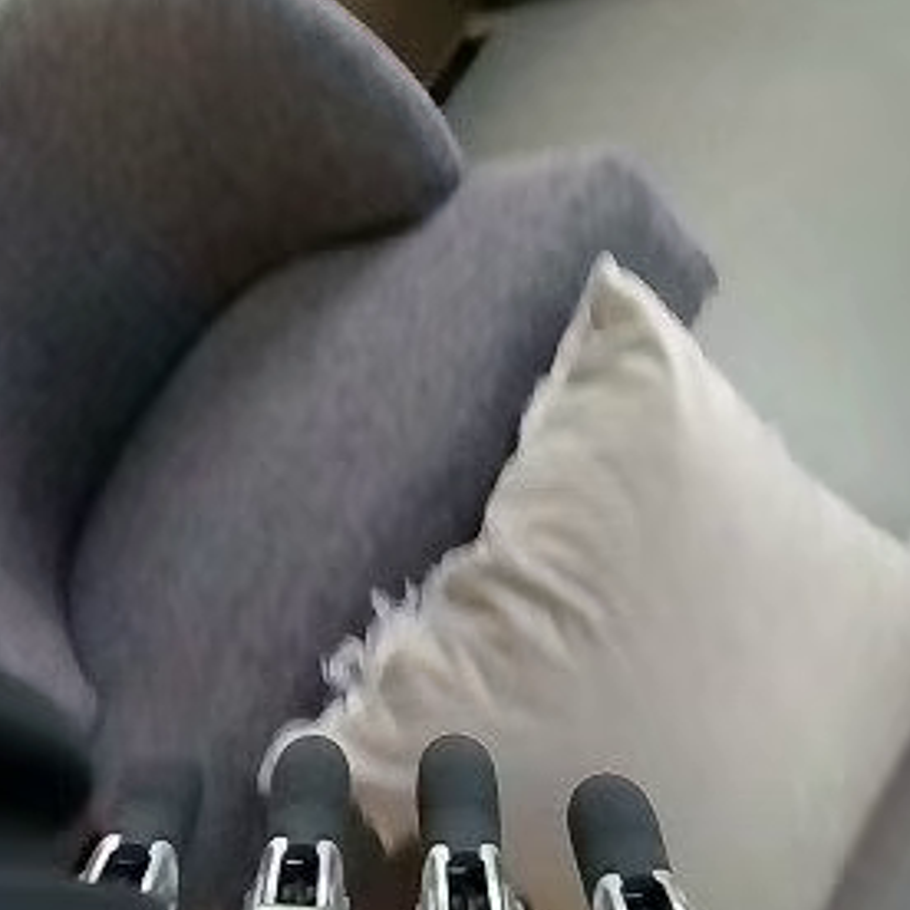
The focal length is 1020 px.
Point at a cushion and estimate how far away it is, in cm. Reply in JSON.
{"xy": [667, 611], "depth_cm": 64.4}
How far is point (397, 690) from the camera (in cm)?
66.5
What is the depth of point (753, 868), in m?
0.695
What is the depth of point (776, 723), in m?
0.678
